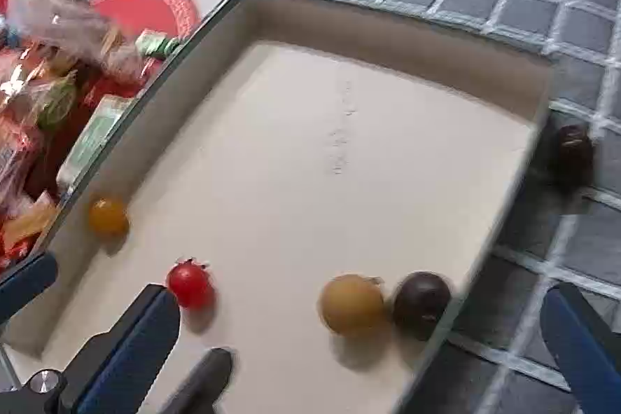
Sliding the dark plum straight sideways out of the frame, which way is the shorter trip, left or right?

right

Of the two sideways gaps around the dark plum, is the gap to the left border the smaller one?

no

